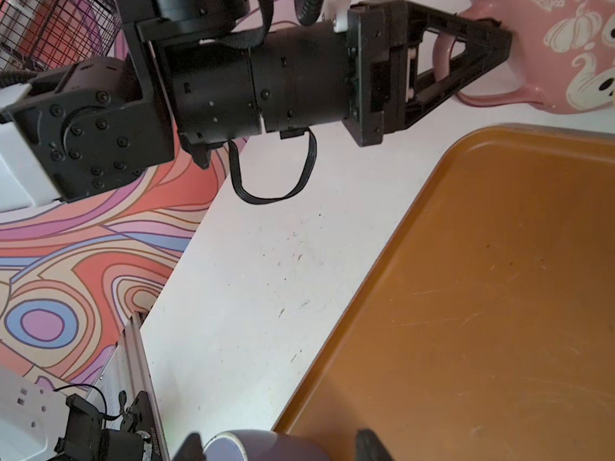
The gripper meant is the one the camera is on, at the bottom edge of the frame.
The straight-line distance between the gripper tips and the pink mug @ [574, 19] is 258 millimetres.
